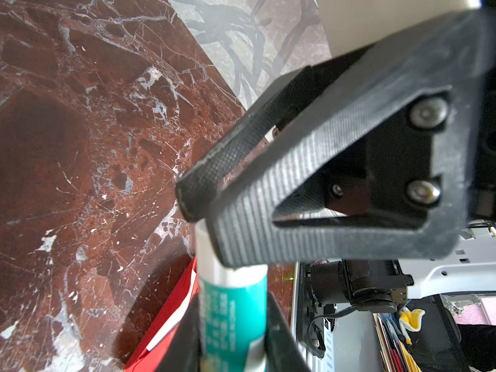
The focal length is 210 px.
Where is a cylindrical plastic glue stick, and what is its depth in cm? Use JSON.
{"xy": [230, 321], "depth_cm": 5.9}
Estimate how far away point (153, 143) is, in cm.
25.3
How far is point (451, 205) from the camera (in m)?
0.060
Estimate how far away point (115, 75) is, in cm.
24.7
